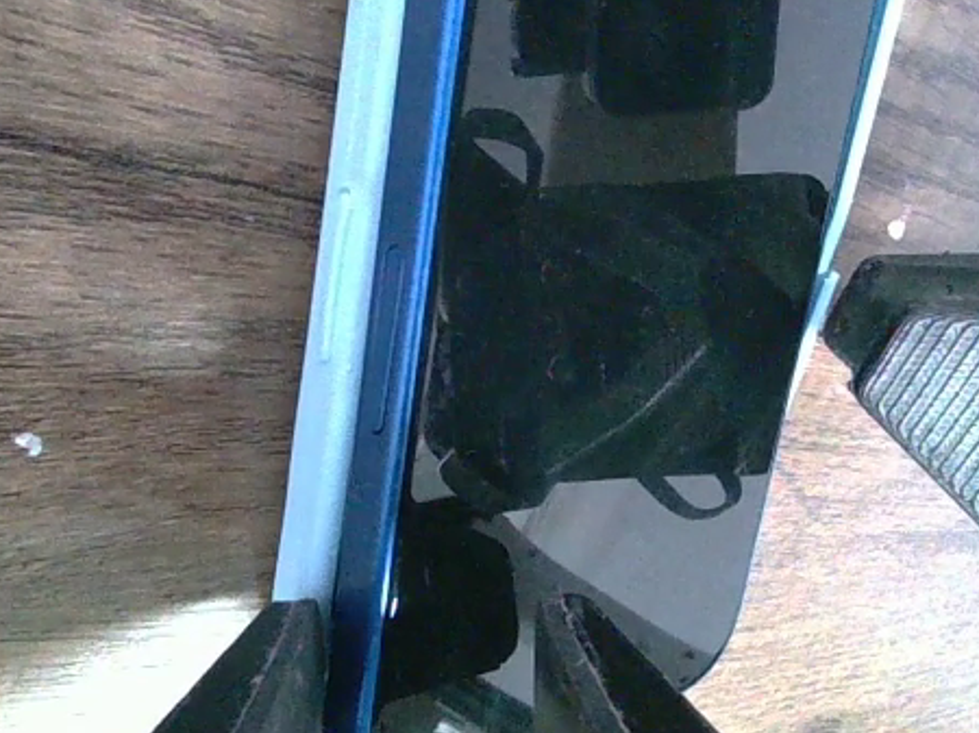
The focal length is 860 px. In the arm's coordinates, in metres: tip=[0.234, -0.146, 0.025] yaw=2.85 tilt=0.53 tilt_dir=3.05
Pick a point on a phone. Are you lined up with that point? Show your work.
Phone: pixel (655, 11)
Going straight down, the gripper lands at: (429, 646)
Error right in the image ~ 0.030 m
Error up in the image ~ 0.067 m
Image right, in the arm's axes = (cos(yaw), sin(yaw)) = (cos(2.85), sin(2.85)) = (-0.958, 0.287)
Image up, in the arm's axes = (-sin(yaw), cos(yaw)) = (-0.287, -0.958)
Move = error right * image right + error up * image up = 0.030 * (-0.958, 0.287) + 0.067 * (-0.287, -0.958) = (-0.048, -0.056) m
Goal = tip + move = (0.234, -0.146) + (-0.048, -0.056) = (0.186, -0.202) m
Distance to move = sqrt((-0.048)**2 + (-0.056)**2) = 0.074 m
Lined up (within 0.02 m)? 0.074 >= 0.02, so no
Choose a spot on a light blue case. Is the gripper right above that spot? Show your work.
Light blue case: pixel (336, 344)
Going straight down, the gripper lands at: (429, 646)
Error right in the image ~ -0.006 m
Error up in the image ~ 0.035 m
Image right, in the arm's axes = (cos(yaw), sin(yaw)) = (cos(2.85), sin(2.85)) = (-0.958, 0.287)
Image up, in the arm's axes = (-sin(yaw), cos(yaw)) = (-0.287, -0.958)
Move = error right * image right + error up * image up = -0.006 * (-0.958, 0.287) + 0.035 * (-0.287, -0.958) = (-0.004, -0.035) m
Goal = tip + move = (0.234, -0.146) + (-0.004, -0.035) = (0.230, -0.181) m
Distance to move = sqrt((-0.004)**2 + (-0.035)**2) = 0.035 m
Lined up (within 0.02 m)? 0.035 >= 0.02, so no
